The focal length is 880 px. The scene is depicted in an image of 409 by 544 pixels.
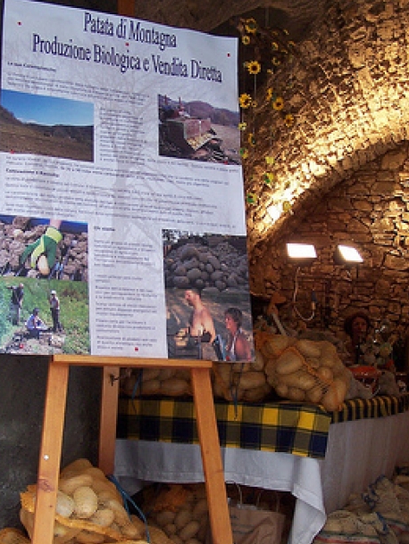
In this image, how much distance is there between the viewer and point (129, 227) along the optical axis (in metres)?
2.70

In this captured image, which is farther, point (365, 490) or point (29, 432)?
point (365, 490)

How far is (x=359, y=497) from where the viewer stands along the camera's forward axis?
3821 millimetres

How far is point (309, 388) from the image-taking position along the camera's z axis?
352 centimetres

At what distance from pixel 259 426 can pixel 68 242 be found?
4.21 feet

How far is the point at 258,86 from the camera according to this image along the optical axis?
6275 mm

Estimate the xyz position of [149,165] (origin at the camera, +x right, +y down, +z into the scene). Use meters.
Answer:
(-0.17, -0.33, 2.78)

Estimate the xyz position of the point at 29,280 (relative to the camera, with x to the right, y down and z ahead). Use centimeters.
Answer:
(-50, 2, 253)

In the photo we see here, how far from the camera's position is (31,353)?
8.07 ft

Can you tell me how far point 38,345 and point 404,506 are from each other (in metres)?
2.27

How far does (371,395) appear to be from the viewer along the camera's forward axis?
4189 mm

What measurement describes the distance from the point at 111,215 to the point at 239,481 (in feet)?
4.41

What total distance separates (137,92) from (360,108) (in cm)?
521

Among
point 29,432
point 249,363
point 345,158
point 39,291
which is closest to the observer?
point 39,291

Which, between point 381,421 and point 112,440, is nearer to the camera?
point 112,440

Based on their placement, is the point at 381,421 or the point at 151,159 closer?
the point at 151,159

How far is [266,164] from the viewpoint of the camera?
7.47 meters

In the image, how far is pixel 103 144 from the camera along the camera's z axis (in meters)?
2.73

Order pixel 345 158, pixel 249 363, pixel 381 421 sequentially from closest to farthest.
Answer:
pixel 249 363
pixel 381 421
pixel 345 158

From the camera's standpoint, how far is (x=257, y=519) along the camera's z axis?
3.49m

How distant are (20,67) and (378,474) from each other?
2789 mm

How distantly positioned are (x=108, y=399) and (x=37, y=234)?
861mm

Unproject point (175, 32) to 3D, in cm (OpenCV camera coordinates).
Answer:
(-10, -79, 292)
